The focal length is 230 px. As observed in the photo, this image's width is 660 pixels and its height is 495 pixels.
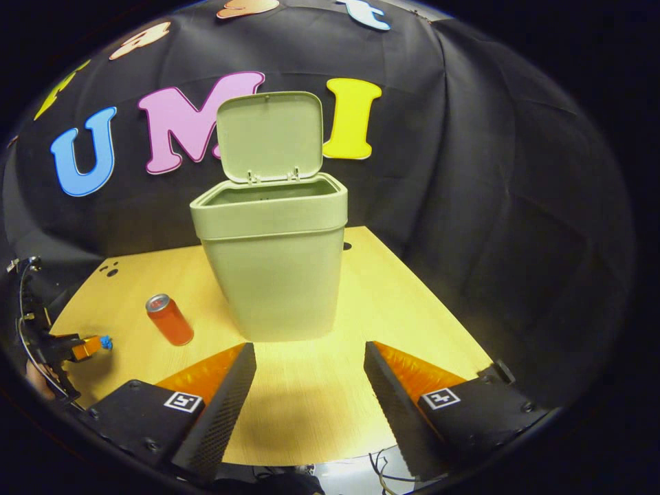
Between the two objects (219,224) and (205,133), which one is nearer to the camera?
(219,224)

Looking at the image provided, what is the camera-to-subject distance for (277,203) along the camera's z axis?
0.764 feet

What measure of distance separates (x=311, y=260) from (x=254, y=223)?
9.2 cm

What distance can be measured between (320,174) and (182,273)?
0.507 meters

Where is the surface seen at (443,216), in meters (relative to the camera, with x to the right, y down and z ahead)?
(0.420, -0.131, 0.734)

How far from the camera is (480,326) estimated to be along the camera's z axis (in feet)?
2.106

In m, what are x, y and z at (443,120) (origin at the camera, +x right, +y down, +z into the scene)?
(0.416, -0.504, 0.580)

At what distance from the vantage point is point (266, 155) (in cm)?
37.2

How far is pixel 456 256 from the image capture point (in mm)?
721

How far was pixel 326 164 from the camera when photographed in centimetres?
62.7

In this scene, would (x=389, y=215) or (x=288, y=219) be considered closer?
(x=288, y=219)

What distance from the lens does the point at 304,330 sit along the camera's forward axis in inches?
14.21

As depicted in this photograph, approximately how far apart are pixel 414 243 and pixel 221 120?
32.80 inches

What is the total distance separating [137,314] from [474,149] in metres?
1.122

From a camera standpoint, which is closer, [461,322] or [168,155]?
[168,155]

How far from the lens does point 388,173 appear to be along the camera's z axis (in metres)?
0.703

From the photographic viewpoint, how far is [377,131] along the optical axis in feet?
1.931
